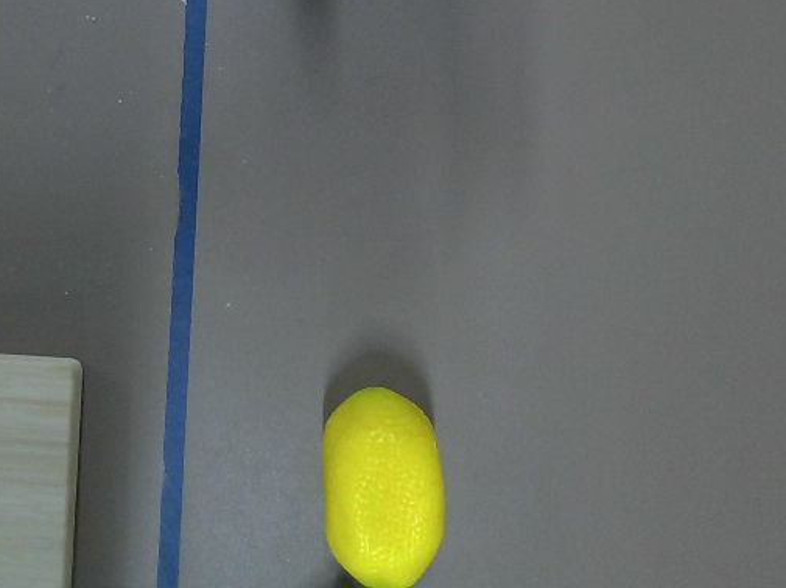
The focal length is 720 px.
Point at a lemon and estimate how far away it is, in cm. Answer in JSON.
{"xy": [385, 487], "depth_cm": 30.4}
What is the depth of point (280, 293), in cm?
34.7
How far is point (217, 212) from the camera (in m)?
0.347
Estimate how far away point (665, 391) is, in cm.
34.7
